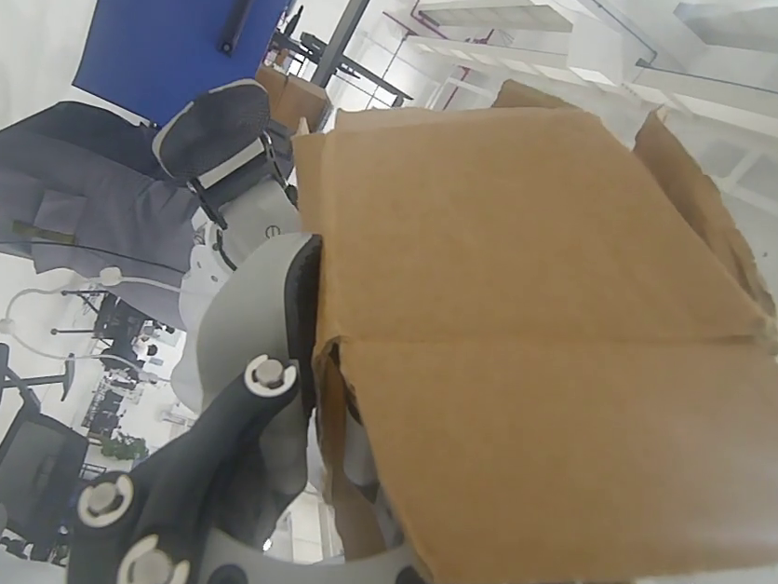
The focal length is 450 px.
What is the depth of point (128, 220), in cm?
78.8
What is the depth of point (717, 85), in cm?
446.1
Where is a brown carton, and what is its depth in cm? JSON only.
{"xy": [573, 397], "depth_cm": 7.9}
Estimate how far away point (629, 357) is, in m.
0.086
